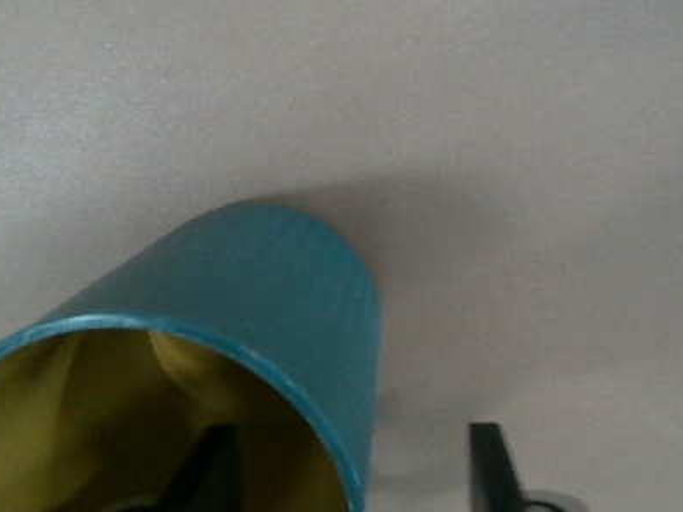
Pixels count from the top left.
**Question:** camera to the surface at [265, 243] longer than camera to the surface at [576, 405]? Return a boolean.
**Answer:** False

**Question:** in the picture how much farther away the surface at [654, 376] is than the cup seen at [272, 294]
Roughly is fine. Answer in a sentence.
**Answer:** From the viewpoint, the surface at [654, 376] is farther than the cup seen at [272, 294] by approximately 0.07m.

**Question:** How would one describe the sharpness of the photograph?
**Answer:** Soft and slightly blurry

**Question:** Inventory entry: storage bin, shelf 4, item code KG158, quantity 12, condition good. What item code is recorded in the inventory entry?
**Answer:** The recorded item code is KG158.

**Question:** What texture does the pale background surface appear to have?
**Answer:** The surface has a fine, speckled, grainy texture.

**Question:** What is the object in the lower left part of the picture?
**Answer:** It is a hollow, cup-like cylinder with a teal exterior and a yellow interior.

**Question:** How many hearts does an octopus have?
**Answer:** Three hearts

